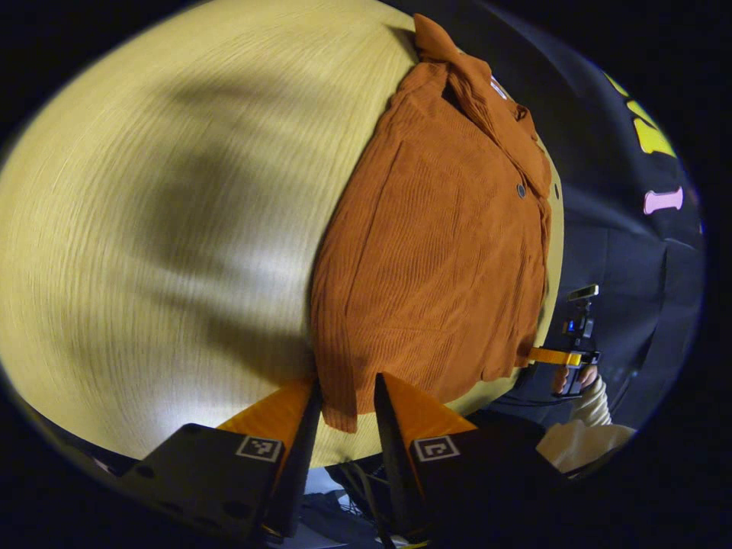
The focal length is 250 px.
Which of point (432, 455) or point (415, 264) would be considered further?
point (415, 264)

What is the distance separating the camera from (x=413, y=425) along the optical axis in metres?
0.08

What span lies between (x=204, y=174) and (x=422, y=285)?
0.16 metres

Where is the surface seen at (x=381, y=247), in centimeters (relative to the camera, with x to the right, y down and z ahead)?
(1.0, -1.9, 15.0)

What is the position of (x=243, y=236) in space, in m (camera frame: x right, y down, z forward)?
(-0.060, -0.022, 0.109)

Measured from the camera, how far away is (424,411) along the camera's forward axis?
3.78 inches

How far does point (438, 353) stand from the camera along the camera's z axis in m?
0.20

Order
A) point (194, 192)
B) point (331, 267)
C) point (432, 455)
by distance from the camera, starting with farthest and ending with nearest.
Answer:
1. point (331, 267)
2. point (194, 192)
3. point (432, 455)

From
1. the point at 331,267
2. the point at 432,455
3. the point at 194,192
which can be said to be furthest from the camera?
the point at 331,267

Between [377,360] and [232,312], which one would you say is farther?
[377,360]

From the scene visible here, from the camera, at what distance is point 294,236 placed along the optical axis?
124mm

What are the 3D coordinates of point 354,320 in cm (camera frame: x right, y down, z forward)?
(-0.7, 3.1, 14.3)

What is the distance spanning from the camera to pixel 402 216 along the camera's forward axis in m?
0.16

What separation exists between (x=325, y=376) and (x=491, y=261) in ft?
0.67

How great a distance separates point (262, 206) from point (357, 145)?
0.243 feet

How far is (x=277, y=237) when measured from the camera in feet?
0.39

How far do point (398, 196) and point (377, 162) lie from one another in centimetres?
2.9

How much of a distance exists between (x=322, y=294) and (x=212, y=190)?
0.284 ft

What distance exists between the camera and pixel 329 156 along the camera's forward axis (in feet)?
0.41

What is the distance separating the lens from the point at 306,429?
8.0 centimetres

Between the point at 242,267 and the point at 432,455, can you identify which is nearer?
the point at 432,455

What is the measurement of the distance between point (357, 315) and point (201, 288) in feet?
0.29

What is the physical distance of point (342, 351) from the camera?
135 millimetres
